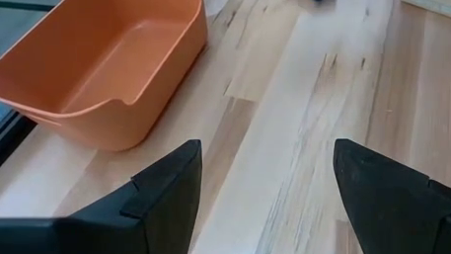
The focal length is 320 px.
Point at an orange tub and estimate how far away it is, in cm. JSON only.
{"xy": [102, 52], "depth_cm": 38.3}
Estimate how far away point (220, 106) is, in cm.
31.1
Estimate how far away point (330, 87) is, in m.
0.30
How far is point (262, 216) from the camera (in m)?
0.24
